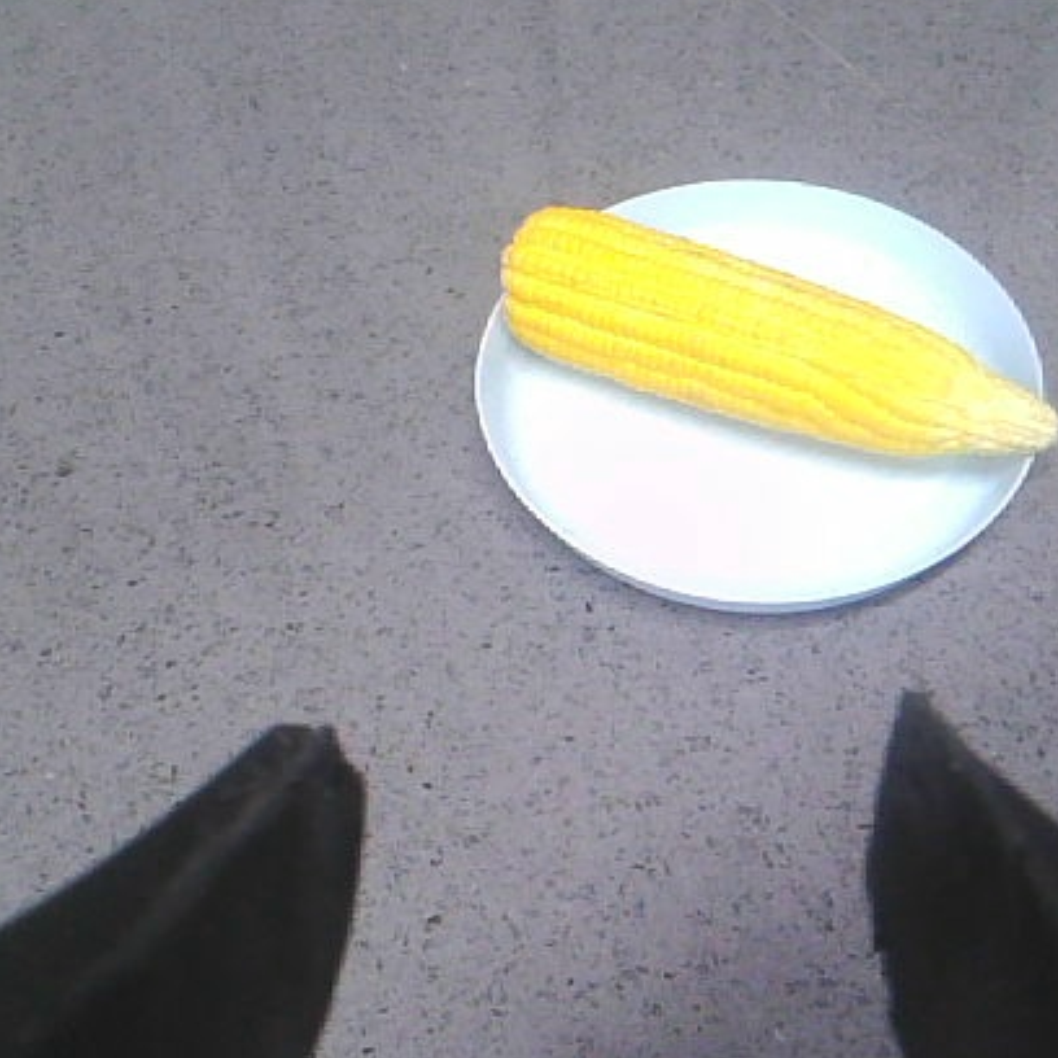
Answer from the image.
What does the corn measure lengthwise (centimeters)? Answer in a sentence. The object referred to as the corn is roughly 17.7 centimetres long.
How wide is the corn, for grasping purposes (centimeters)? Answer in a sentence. The corn is roughly 4.6 centimetres across.
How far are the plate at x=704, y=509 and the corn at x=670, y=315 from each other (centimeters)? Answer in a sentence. The vector from the plate at x=704, y=509 to the corn at x=670, y=315 has a length of 6.1 centimetres.
